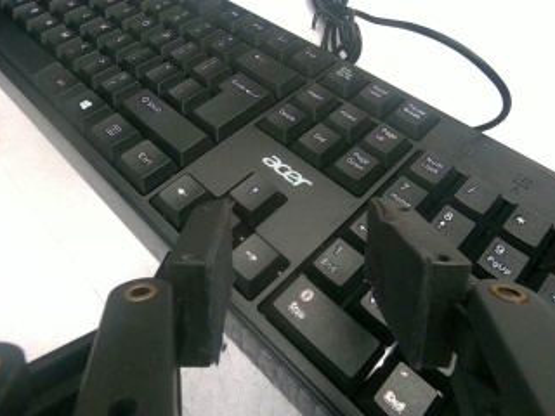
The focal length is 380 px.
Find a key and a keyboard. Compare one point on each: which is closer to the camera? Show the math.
Key: at (304, 314), depth ~ 11.5 cm
Keyboard: at (207, 108), depth ~ 16.7 cm
Compare the depths: 11.5 < 16.7
Closer: key
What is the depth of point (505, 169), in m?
0.150
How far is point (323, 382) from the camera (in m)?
0.108
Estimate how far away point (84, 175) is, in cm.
17.1
